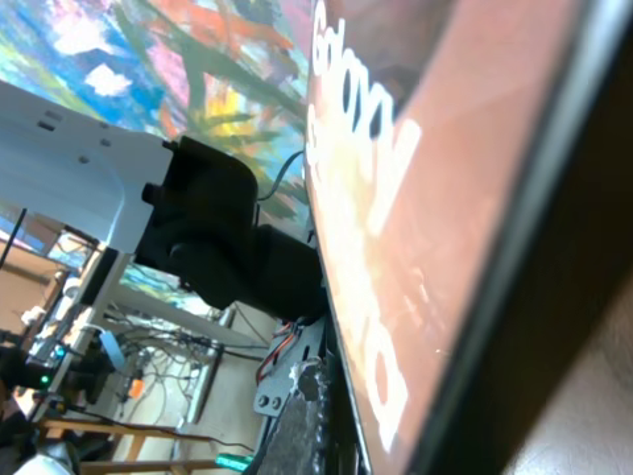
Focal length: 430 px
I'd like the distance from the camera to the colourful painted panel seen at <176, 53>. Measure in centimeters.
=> 98.5 centimeters.
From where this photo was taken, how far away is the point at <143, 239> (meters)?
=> 0.257 meters.
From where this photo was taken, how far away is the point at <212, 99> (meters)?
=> 1.097 meters.
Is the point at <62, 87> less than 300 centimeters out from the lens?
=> Yep.
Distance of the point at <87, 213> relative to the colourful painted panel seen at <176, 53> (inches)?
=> 34.1 inches.
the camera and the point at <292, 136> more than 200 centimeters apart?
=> Nope.
